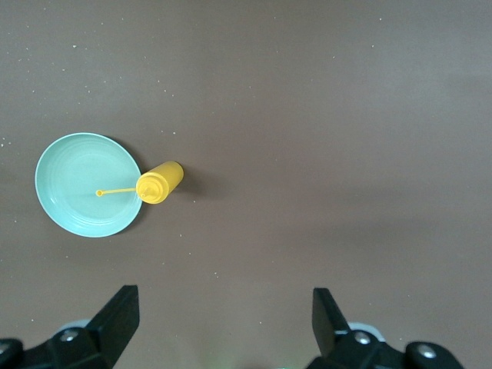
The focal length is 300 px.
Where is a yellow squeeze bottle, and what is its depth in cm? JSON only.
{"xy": [156, 184], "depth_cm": 42.1}
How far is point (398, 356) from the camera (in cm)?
10.1
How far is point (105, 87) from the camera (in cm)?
53.6
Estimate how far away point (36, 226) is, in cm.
58.7
